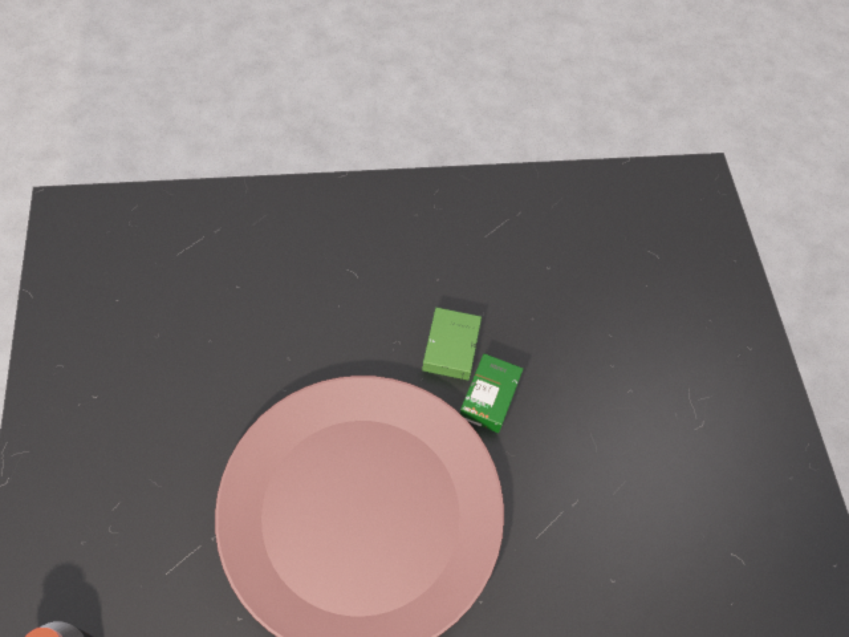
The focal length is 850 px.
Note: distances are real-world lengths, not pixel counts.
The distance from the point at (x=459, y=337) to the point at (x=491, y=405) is 3 inches.
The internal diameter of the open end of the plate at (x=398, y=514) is 10 inches.
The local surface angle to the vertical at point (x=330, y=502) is 90 degrees.
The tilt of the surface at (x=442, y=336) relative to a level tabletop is 0 degrees.
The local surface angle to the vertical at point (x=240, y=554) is 60 degrees.
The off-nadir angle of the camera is 28 degrees.
